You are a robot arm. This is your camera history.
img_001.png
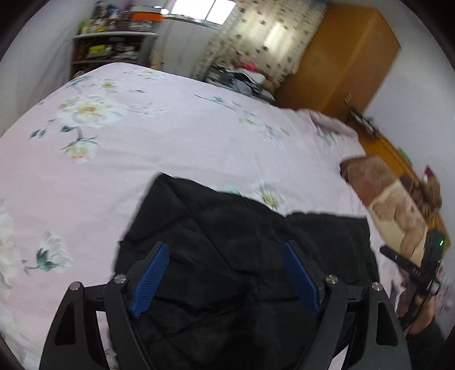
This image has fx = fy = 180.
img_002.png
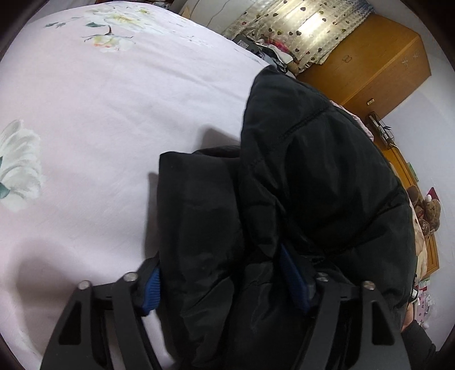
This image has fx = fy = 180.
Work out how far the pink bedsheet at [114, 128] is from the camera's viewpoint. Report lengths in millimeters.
103 mm

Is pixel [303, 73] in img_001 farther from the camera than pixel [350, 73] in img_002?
yes

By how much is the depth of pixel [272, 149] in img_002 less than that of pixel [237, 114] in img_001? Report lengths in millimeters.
588 mm

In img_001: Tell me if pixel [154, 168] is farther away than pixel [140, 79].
no

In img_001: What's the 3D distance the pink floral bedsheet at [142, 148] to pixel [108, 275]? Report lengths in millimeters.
258 mm

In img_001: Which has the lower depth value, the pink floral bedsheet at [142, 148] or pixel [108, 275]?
pixel [108, 275]

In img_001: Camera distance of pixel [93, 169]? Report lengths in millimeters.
243 mm

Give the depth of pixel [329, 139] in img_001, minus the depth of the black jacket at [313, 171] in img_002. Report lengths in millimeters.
953 mm

